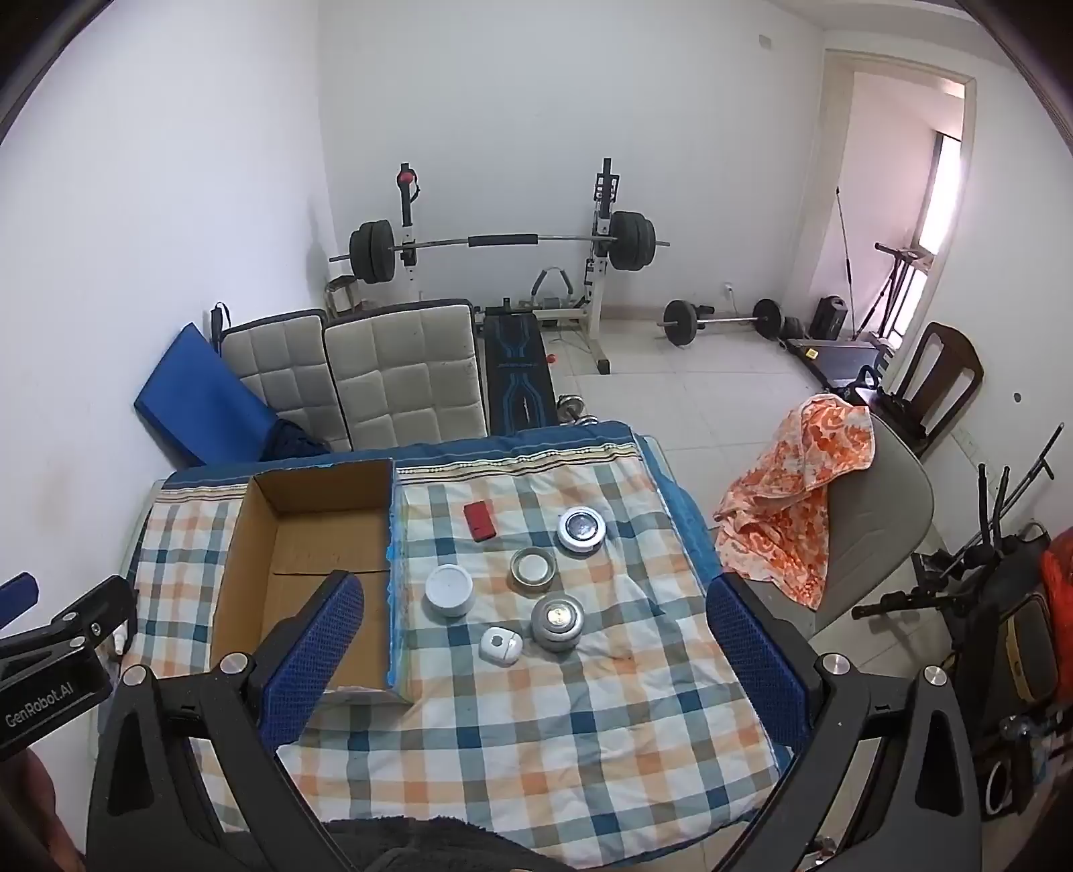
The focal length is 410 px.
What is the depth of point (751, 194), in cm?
204.2
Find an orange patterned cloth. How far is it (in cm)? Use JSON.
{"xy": [799, 497], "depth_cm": 88.6}
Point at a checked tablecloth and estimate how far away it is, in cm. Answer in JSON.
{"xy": [591, 725], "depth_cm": 43.7}
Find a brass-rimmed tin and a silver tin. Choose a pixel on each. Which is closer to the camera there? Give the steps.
Brass-rimmed tin: pixel (534, 569), depth ≈ 59.2 cm
Silver tin: pixel (557, 624), depth ≈ 51.2 cm
Comparison: 51.2 < 59.2
Closer: silver tin
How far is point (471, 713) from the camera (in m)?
0.45
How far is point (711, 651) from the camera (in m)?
0.49
